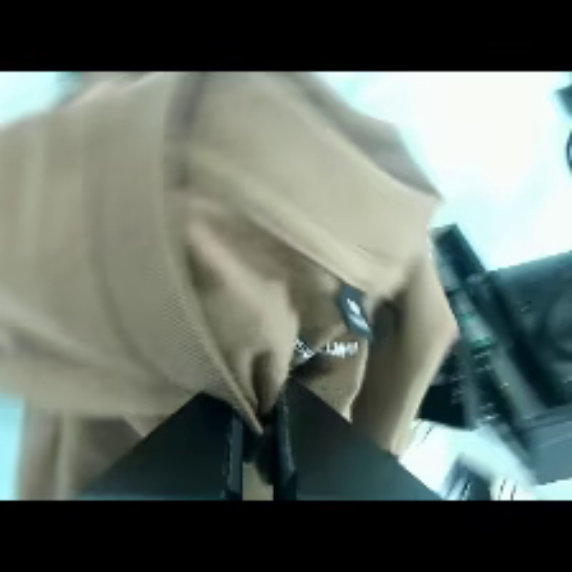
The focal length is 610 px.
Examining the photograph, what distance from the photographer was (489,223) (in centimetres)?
64.1

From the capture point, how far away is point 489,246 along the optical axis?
0.655 metres

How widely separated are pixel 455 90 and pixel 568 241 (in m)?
0.387

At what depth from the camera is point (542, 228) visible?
765mm

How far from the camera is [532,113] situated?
2.280 ft

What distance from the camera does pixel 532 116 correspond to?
2.284ft

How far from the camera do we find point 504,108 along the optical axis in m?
0.634

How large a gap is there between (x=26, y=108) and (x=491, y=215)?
1.665 feet

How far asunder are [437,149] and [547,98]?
0.896 ft

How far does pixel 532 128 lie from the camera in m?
0.700

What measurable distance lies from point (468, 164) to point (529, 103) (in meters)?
0.173

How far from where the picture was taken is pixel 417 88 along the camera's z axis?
50.8 centimetres

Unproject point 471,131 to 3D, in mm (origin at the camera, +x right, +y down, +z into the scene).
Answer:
(192, -154, 575)

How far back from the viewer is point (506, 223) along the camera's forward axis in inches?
26.72

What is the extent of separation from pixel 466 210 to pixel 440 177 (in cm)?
6.6

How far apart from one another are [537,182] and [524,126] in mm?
81

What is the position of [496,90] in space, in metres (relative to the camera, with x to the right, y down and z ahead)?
(0.231, -0.207, 0.617)

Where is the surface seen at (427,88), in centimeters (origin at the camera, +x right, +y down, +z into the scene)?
(13.7, -17.7, 52.1)
